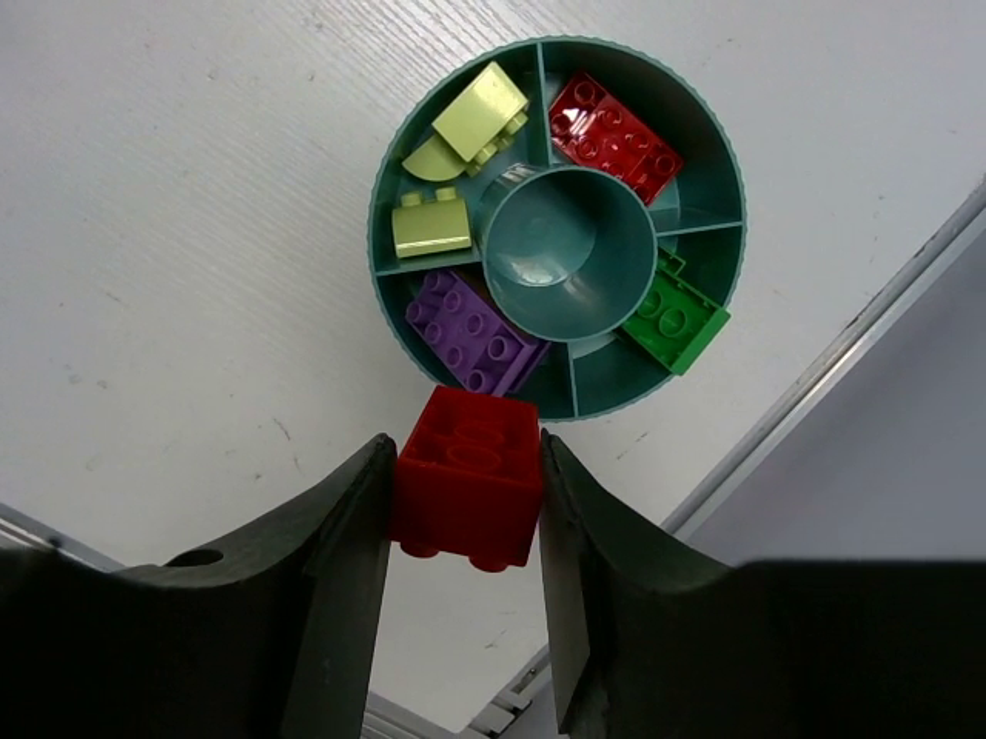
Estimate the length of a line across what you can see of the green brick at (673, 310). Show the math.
Actual span ≈ 3.1 cm
Endpoints: (643, 345), (693, 289)
Apparent span = sqrt((693 - 643)^2 + (345 - 289)^2) = 75 px
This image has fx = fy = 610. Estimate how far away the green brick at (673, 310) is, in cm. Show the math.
Depth = focal length * actual span / apparent span = 610 * 3.1 / 75 = 25.2 cm
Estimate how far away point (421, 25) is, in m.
0.289
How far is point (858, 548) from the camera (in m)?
0.332
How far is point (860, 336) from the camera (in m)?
0.371
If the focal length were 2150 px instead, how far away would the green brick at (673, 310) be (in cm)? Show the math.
Depth = focal length * actual span / apparent span = 2150 * 3.1 / 75 = 88.9 cm
